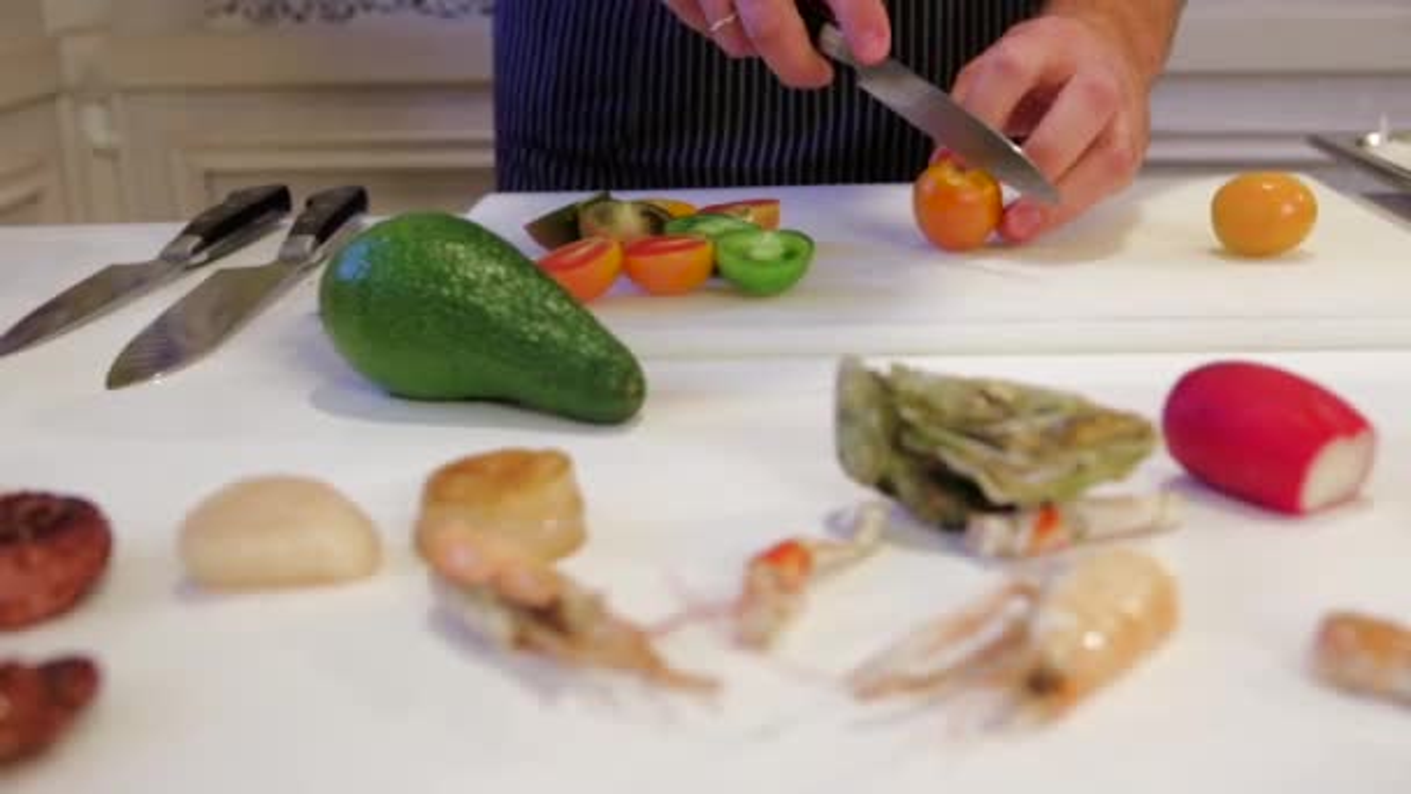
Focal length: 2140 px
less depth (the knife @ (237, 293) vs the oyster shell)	oyster shell
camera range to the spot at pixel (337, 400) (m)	0.768
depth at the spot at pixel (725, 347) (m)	0.818
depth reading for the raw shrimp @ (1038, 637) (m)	0.565
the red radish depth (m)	0.646
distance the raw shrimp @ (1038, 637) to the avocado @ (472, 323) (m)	0.256
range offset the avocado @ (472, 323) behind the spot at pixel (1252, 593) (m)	0.120
